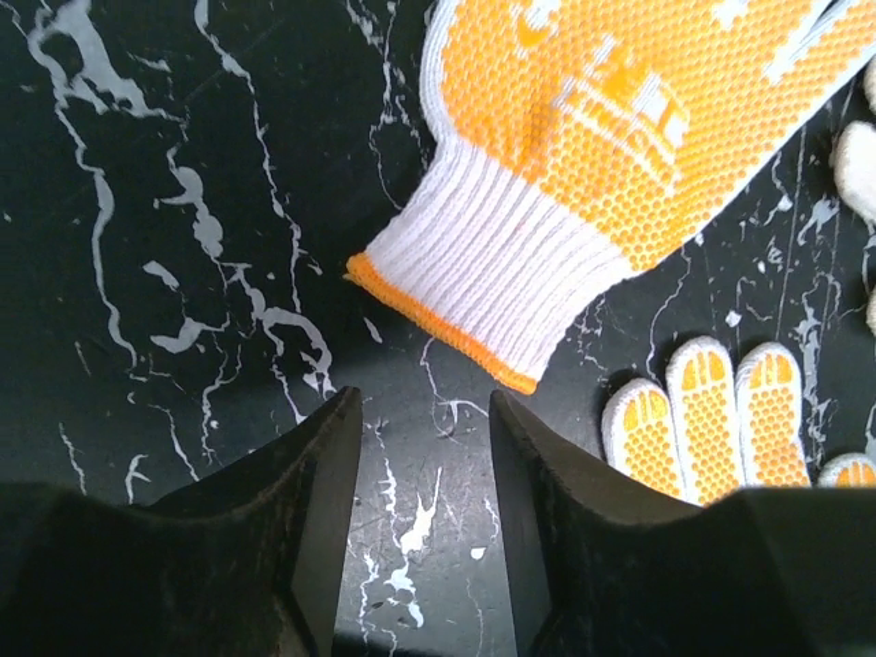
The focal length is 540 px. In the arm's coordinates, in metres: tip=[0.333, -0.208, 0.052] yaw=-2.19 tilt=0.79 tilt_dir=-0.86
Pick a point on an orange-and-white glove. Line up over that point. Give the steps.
Orange-and-white glove: at (597, 126)
Spot straight below the gripper: (399, 374)
Offset right in the picture ~ 0.063 m
Offset up in the picture ~ 0.083 m
Picture right, in the arm's axes = (cos(yaw), sin(yaw)) = (cos(-2.19), sin(-2.19)) = (-0.580, -0.814)
Picture up, in the arm's axes = (-sin(yaw), cos(yaw)) = (0.814, -0.580)
Move = offset right * picture right + offset up * picture up = 0.063 * (-0.580, -0.814) + 0.083 * (0.814, -0.580) = (0.031, -0.099) m
Target = tip + move = (0.333, -0.208) + (0.031, -0.099) = (0.364, -0.307) m
Length of the move = sqrt(0.031**2 + (-0.099)**2) = 0.104 m
Already lined up (within 0.02 m)? 0.104 >= 0.02, so no
